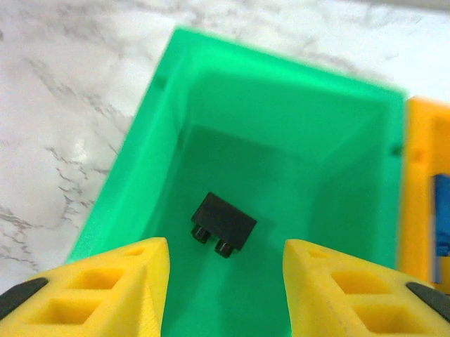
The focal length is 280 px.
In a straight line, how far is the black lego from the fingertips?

Roughly 55 mm.

